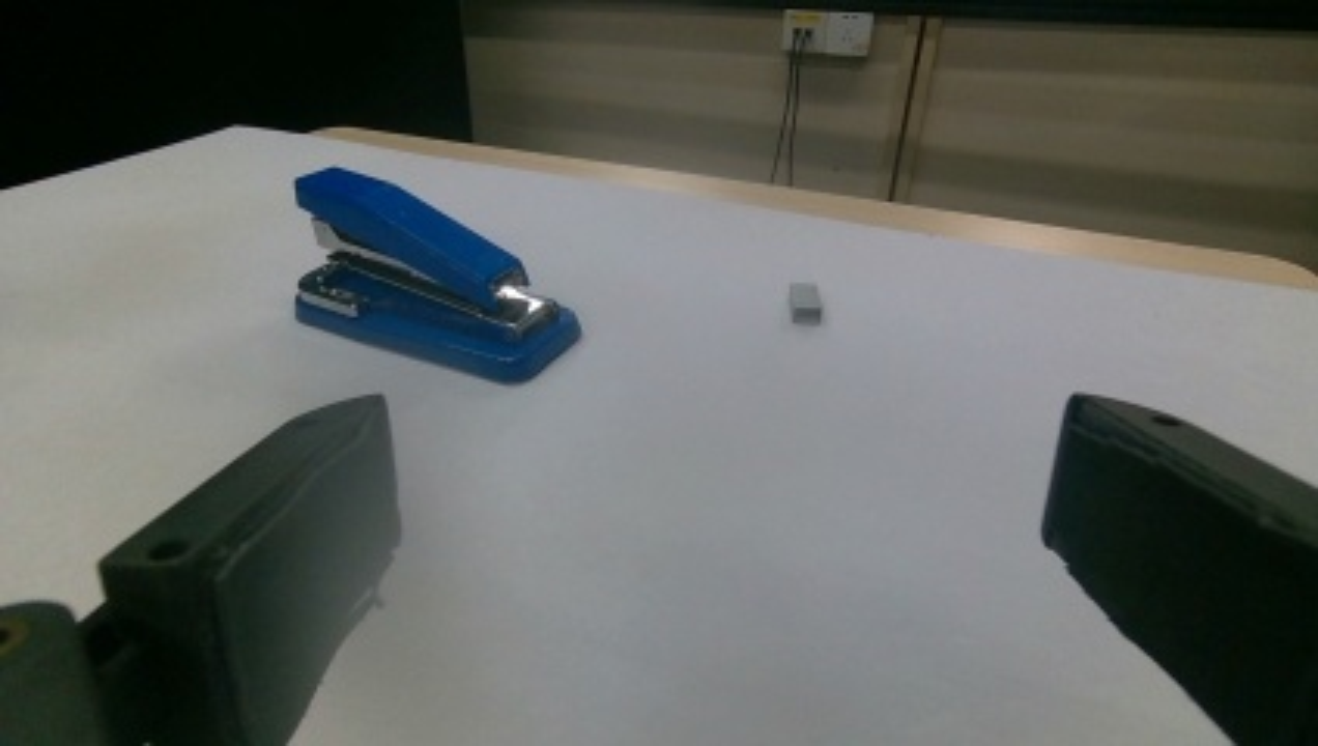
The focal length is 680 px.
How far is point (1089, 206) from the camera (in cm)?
131.8
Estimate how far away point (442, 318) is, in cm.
28.0
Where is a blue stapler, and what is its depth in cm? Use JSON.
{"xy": [418, 290], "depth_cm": 28.4}
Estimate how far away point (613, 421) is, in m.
0.24
